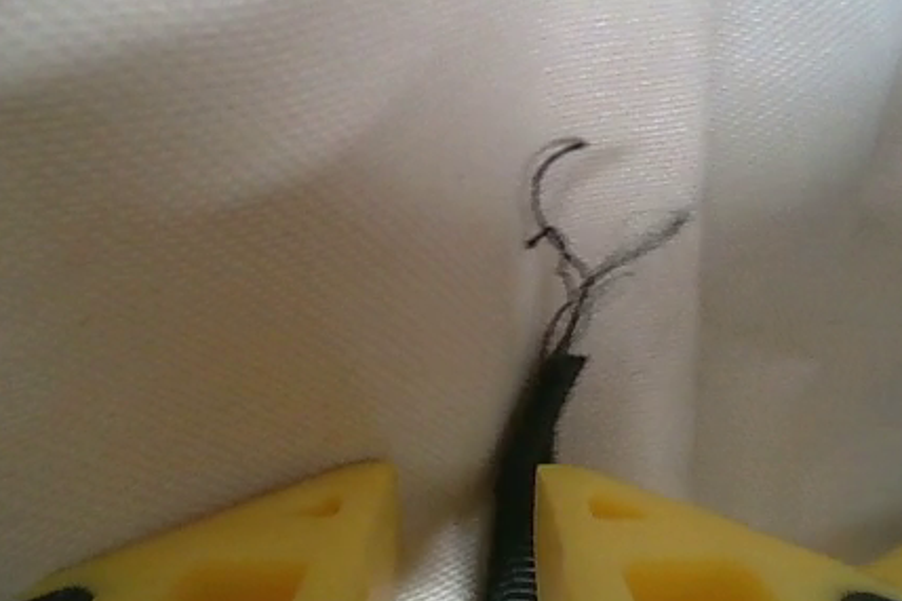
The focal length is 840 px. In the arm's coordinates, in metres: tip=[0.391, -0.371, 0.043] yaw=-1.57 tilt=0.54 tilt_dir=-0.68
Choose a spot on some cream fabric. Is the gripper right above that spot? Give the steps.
Cream fabric: pixel (201, 3)
Where the gripper would land: (463, 495)
Error right in the picture ≈ -0.029 m
Error up in the picture ≈ 0.051 m
Picture right, in the arm's axes = (cos(yaw), sin(yaw)) = (cos(-1.57), sin(-1.57)) = (0.001, -1.000)
Picture up, in the arm's axes = (-sin(yaw), cos(yaw)) = (1.000, 0.001)
Move = error right × picture right + error up × picture up = -0.029 × (0.001, -1.000) + 0.051 × (1.000, 0.001) = (0.051, 0.029) m
New position = tip + move = (0.391, -0.371) + (0.051, 0.029) = (0.442, -0.342) m
Length of the move = √(0.051² + 0.029²) = 0.059 m
Lined up (within 0.02 m)? 0.059 ≥ 0.02, so no
